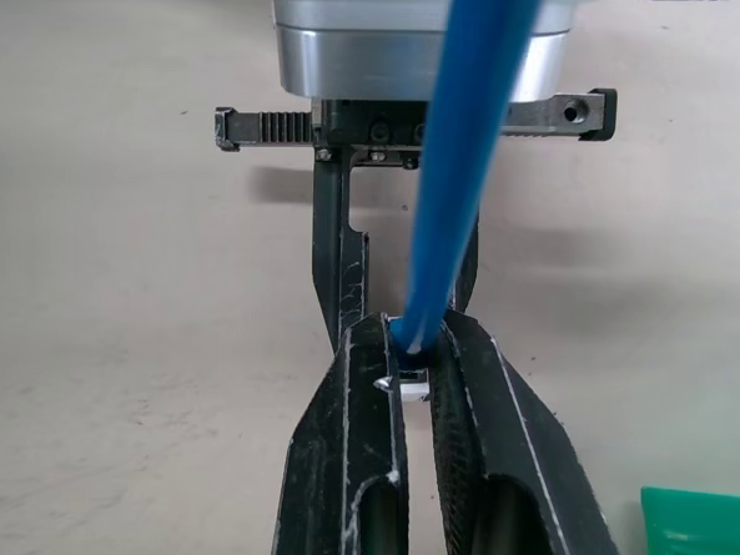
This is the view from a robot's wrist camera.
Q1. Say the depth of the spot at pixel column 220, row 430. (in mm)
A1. 149 mm

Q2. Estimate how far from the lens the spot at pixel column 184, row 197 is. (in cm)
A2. 16.6 cm

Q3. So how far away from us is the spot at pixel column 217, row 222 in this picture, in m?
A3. 0.165 m

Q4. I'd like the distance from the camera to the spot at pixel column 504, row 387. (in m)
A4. 0.071 m

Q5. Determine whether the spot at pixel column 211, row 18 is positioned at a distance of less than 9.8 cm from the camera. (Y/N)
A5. N

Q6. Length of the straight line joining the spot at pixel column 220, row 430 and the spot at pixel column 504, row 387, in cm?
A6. 10.6 cm

